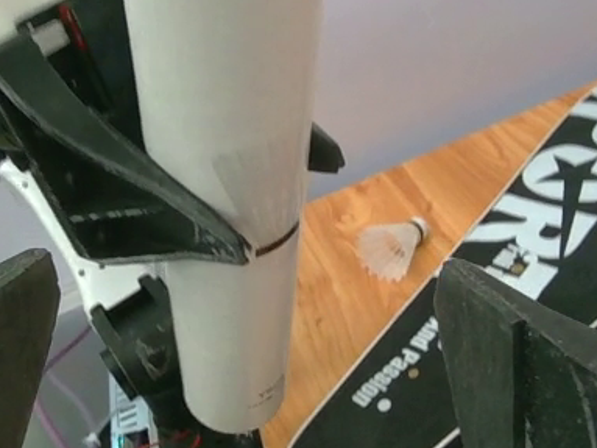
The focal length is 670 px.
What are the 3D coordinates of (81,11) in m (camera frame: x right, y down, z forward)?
(-0.090, -0.088, 0.269)

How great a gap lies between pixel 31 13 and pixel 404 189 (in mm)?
612

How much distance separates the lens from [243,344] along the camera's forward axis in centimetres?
30.9

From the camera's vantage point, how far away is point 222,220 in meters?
0.245

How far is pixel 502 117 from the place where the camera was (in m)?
0.920

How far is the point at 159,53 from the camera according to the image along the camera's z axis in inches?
8.17

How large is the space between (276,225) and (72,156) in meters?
0.084

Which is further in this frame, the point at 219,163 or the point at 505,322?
the point at 219,163

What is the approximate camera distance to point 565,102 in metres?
0.873

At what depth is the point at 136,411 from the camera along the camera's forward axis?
0.660m

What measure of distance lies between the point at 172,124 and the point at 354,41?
2.050 feet

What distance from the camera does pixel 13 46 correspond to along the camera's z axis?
0.784ft

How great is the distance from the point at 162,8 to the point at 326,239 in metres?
0.611

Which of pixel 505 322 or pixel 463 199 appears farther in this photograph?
pixel 463 199

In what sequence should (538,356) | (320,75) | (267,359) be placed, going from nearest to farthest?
1. (538,356)
2. (267,359)
3. (320,75)

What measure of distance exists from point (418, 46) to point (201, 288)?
63.6 cm

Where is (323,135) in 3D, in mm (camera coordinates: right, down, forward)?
(10, -38, 284)

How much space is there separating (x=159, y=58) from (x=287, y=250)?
105 mm

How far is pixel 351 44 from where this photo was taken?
811mm

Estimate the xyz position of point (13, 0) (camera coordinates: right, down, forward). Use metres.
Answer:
(-0.115, -0.090, 0.260)

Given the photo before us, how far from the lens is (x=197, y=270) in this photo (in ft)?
0.906

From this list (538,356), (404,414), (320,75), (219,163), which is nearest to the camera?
(538,356)

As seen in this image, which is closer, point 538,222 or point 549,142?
point 538,222
